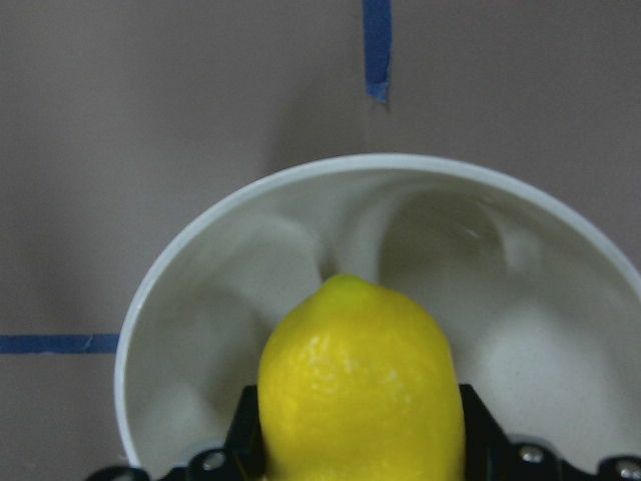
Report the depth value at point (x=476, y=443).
Point (x=476, y=443) sits about 12.4 cm away.
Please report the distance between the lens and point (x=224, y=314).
Its depth is about 17.6 cm.
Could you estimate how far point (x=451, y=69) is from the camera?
It's 16.5 cm away.
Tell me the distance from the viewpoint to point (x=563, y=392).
18.7 cm, roughly.
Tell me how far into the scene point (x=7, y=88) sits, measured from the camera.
Its depth is about 18.6 cm.
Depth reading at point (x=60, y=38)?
17.8 cm from the camera.
